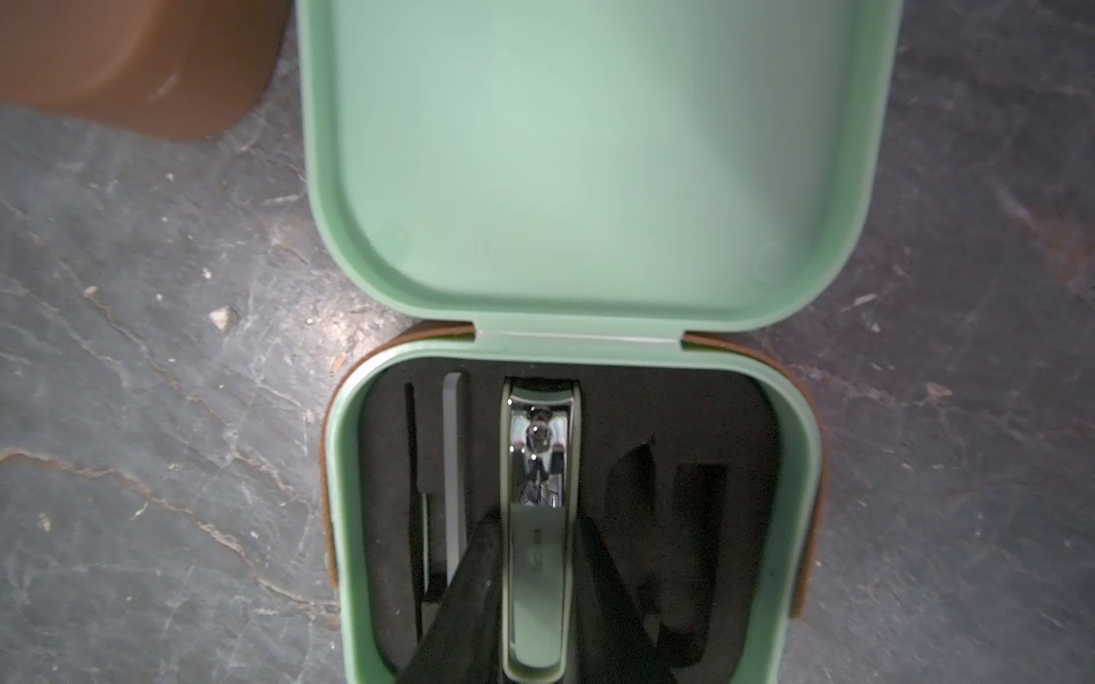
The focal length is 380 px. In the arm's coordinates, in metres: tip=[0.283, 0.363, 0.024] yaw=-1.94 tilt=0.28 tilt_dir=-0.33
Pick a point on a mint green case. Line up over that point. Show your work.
Mint green case: at (591, 176)
Going straight down, the gripper lands at: (540, 551)
Gap right in the image ≈ 0.010 m
Gap up in the image ≈ 0.082 m
Image right, in the arm's axes = (cos(yaw), sin(yaw)) = (cos(-1.94), sin(-1.94)) = (-0.361, -0.933)
Image up, in the arm's axes = (-sin(yaw), cos(yaw)) = (0.933, -0.361)
Move = gap right * image right + gap up * image up = 0.010 * (-0.361, -0.933) + 0.082 * (0.933, -0.361) = (0.073, -0.039) m
New position = tip + move = (0.283, 0.363) + (0.073, -0.039) = (0.356, 0.324) m
Length of the move = sqrt(0.073^2 + (-0.039)^2) = 0.083 m
Lined up before moving (within 0.02 m)? 0.083 >= 0.02, so no
